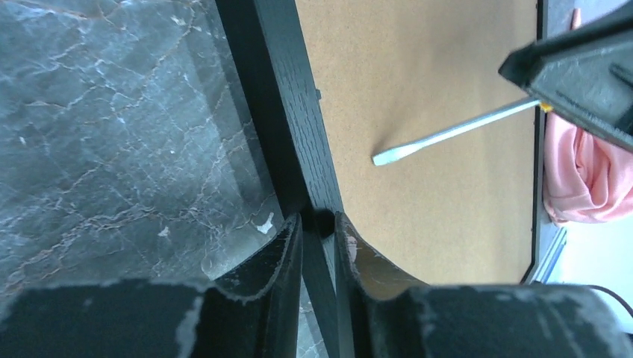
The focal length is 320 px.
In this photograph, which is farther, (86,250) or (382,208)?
(382,208)

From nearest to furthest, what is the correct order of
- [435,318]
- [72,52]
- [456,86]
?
[435,318]
[72,52]
[456,86]

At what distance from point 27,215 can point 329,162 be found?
105 millimetres

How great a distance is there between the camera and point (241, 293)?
0.217 ft

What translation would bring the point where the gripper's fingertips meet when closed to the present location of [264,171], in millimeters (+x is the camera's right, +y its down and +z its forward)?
(-24, -22, 0)

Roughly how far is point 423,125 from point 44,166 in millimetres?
184

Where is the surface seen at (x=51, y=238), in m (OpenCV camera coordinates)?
(-0.084, 0.018, 0.100)

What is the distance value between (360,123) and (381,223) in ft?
0.20

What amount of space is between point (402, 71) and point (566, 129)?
41.1 cm

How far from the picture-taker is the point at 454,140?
0.23 metres

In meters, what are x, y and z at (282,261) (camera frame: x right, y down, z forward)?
(-0.011, 0.023, 0.089)

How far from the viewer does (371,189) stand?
17.3 cm

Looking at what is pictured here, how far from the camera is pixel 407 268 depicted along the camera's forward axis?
0.690 ft

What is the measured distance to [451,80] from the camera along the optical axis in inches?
8.74

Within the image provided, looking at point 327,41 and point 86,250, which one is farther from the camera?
point 327,41

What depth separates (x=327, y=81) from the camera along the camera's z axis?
14.3 cm

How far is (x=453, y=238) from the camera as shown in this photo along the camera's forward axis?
0.25 meters

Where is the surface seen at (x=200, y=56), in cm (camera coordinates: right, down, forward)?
(-4.6, -4.7, 12.3)

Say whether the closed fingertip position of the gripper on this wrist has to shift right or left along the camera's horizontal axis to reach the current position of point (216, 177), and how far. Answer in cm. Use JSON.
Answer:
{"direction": "left", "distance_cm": 4.2}

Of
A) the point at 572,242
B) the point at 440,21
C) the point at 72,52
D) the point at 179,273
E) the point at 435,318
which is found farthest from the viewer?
the point at 572,242

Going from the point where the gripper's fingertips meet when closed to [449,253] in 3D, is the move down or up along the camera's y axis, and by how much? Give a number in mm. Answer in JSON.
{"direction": "down", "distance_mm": 39}

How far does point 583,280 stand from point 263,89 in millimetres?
869

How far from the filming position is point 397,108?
0.594 ft

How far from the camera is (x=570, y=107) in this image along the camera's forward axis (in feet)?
0.50

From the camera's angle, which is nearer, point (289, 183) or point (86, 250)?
point (86, 250)

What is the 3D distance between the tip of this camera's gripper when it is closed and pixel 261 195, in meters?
0.03

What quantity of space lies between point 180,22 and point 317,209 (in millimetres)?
90
